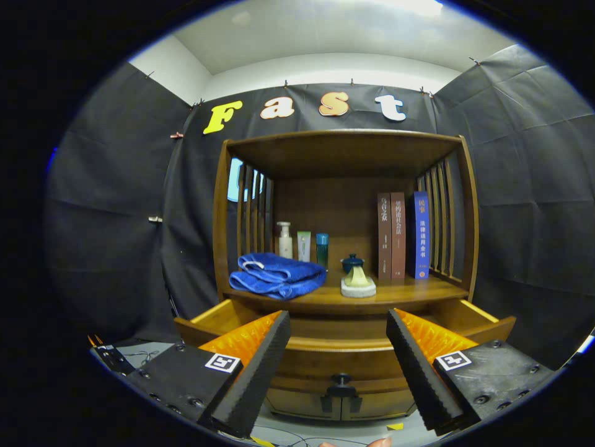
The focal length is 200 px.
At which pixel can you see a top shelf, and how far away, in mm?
[344, 146], 432 mm

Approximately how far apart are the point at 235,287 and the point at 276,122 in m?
1.19

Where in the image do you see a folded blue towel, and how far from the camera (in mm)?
(276,274), 428 mm

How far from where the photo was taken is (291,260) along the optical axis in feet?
1.68

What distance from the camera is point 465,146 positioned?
0.977ft

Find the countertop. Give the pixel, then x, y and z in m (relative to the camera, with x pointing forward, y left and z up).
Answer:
(396,295), at (0.359, -0.200, -0.172)

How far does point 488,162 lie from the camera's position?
60.9 centimetres

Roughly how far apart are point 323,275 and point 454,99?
1484 mm

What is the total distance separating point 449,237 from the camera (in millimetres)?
386

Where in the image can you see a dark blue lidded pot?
(352, 263)

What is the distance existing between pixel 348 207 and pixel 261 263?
387 mm

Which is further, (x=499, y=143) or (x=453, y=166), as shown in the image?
(x=453, y=166)

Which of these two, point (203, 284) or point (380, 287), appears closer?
point (380, 287)

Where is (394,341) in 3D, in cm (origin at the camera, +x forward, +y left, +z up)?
(9.9, -5.8, -8.8)

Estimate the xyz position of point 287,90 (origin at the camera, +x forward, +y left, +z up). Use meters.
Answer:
(1.225, 0.143, 1.150)

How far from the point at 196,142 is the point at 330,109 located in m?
0.99

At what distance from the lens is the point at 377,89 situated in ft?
3.66

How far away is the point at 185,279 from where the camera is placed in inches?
46.83

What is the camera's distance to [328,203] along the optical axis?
717 millimetres

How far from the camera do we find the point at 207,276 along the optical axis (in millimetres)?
1194

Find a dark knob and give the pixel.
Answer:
[341, 378]

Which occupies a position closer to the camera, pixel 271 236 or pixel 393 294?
pixel 393 294
